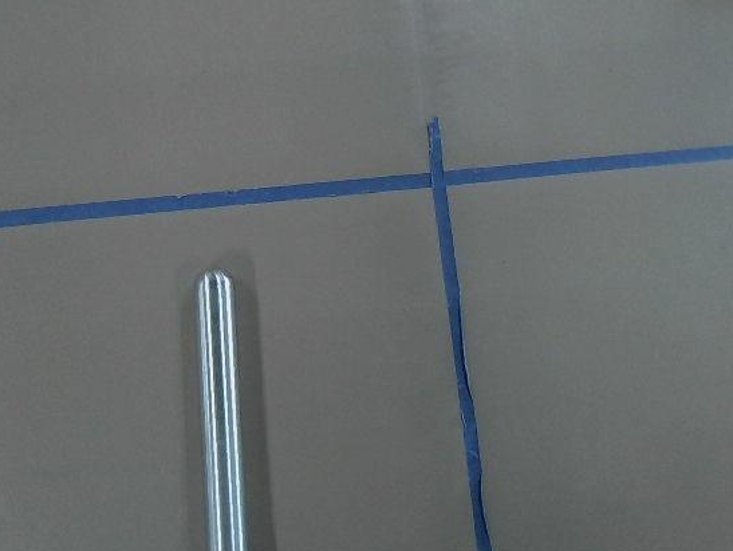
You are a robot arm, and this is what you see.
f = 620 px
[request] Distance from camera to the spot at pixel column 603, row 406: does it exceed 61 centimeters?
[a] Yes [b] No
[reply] [b]
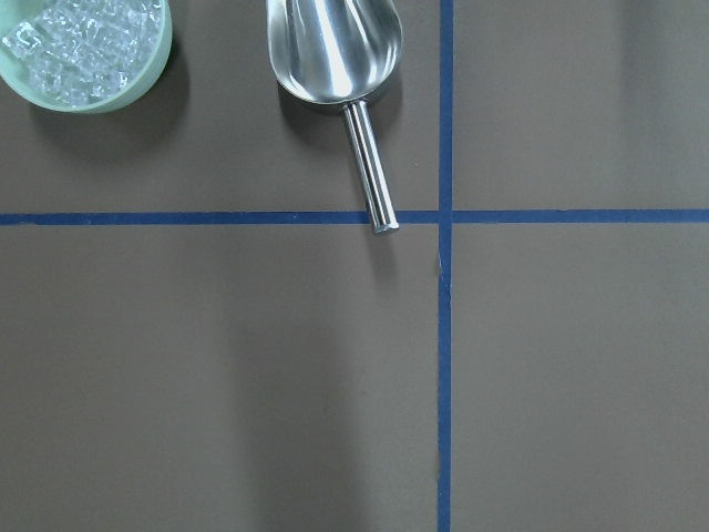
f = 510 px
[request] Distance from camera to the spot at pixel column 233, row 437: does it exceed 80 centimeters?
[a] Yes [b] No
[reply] [b]
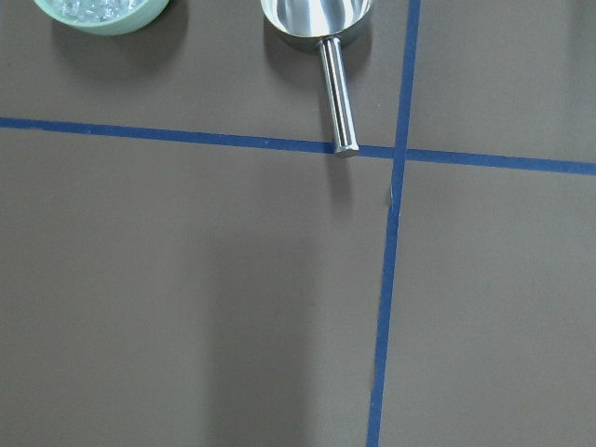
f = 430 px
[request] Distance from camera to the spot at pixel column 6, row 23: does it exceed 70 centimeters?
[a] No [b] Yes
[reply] [a]
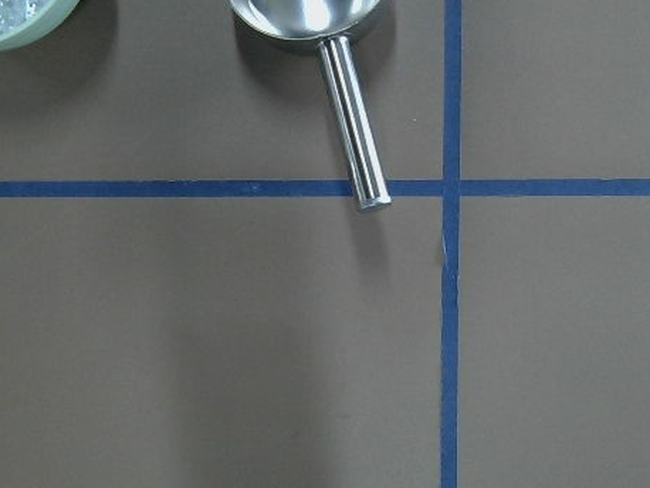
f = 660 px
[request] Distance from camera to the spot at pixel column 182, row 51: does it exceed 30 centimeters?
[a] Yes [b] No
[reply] [a]
